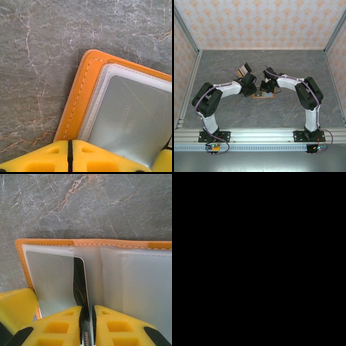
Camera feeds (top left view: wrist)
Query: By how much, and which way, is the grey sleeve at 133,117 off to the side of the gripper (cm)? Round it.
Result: 3 right
